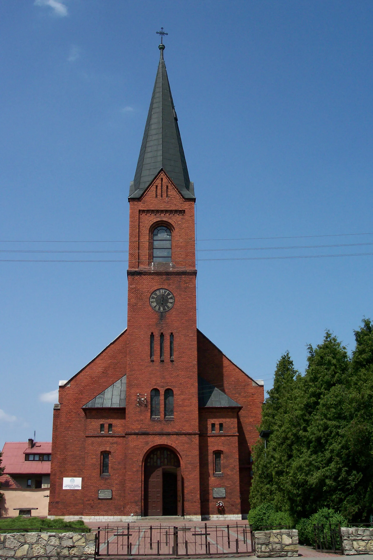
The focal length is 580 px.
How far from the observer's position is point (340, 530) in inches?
743

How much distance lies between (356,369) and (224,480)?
13136 mm

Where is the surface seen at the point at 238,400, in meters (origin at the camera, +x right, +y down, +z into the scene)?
(3.28, 7.65, 36.81)

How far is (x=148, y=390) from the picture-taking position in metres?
33.4

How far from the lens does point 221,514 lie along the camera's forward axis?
105ft

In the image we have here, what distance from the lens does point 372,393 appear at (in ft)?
65.9

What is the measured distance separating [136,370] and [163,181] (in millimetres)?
12373

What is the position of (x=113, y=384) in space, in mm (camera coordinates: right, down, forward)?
(-4472, 6424, 35656)

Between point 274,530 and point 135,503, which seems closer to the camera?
point 274,530

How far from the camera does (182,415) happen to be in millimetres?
33031

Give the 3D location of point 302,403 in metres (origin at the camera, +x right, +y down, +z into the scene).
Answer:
(4.86, 5.15, 24.16)

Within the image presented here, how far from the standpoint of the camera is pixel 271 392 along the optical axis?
32125 millimetres

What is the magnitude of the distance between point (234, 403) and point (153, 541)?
13.1m

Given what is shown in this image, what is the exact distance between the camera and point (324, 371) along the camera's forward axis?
2391 centimetres

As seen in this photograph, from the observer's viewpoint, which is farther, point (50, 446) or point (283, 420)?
point (50, 446)

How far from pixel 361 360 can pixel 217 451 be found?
13.6 meters

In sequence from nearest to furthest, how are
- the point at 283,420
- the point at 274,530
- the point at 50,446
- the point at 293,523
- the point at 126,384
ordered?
1. the point at 274,530
2. the point at 293,523
3. the point at 283,420
4. the point at 126,384
5. the point at 50,446

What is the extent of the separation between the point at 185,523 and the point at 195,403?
262 inches

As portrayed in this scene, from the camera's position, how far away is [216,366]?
37406 millimetres

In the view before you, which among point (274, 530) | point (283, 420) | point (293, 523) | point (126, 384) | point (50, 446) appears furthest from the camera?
point (50, 446)

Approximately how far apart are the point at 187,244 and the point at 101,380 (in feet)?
33.3

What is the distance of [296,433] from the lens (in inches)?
958
